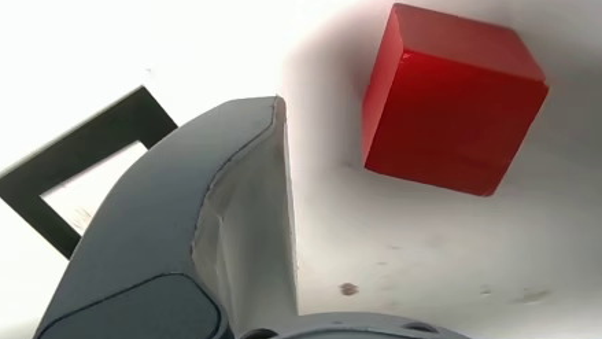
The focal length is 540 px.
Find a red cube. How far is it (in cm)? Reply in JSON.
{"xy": [457, 89], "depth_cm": 14.3}
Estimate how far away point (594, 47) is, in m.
0.172
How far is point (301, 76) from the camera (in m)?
0.190
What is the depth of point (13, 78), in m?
0.206
